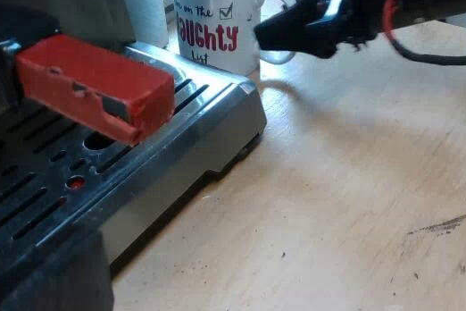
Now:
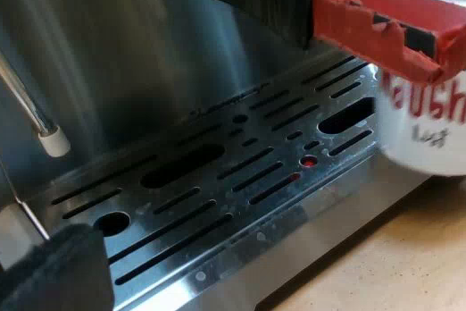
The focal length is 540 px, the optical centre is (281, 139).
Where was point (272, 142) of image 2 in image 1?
[34, 167]
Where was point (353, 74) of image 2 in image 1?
hidden
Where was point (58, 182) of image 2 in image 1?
out of view
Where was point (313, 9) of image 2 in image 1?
[18, 73]
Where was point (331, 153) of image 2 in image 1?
[99, 170]
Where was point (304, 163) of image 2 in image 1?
[71, 184]
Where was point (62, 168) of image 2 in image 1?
out of view
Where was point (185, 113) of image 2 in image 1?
out of view
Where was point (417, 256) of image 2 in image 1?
[196, 250]
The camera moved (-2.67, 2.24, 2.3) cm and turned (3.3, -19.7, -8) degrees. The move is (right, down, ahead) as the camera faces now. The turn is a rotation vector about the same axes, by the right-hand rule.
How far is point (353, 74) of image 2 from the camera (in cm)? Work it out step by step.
Same point in image 1: hidden, so can't triangulate
Estimated depth ~ 40.5 cm
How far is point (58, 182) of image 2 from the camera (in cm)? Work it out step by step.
Same point in image 1: out of view, so can't triangulate
Estimated depth ~ 31.8 cm
